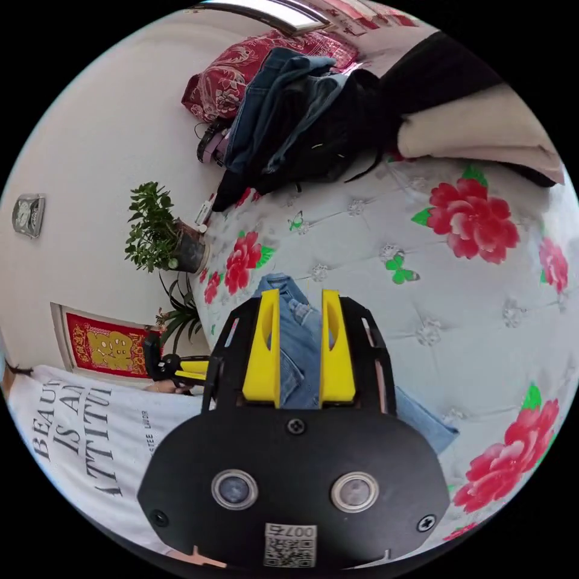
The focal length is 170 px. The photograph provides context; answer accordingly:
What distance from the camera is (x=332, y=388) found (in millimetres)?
61

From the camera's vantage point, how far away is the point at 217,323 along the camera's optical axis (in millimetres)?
523

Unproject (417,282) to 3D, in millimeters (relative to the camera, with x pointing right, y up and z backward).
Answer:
(166, 18, -188)

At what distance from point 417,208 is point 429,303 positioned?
14.7 cm

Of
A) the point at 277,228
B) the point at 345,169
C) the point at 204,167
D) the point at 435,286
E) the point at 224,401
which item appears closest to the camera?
the point at 224,401

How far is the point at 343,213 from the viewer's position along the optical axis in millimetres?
289

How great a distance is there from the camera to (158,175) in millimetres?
696

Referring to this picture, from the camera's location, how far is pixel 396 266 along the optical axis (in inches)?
8.30

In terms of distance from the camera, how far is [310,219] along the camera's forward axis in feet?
1.124

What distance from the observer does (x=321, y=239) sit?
312 millimetres

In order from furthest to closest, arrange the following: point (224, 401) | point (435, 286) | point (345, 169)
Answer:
1. point (345, 169)
2. point (435, 286)
3. point (224, 401)

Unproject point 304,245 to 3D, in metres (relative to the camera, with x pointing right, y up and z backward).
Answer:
(0.028, 0.104, -0.338)

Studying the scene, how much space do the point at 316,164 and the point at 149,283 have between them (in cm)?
136.0

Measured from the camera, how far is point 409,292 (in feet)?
0.633

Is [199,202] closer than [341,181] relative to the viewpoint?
No

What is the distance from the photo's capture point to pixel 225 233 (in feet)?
2.160

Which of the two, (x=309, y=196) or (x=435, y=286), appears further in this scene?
(x=309, y=196)

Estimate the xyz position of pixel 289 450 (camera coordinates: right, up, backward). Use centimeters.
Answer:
(0.0, -4.5, -3.8)

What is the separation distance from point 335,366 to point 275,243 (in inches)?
14.80

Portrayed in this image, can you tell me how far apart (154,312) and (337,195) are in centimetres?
150.3

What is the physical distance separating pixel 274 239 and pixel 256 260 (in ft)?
0.252

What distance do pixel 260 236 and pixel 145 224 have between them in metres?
0.576

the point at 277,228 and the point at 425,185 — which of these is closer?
the point at 425,185
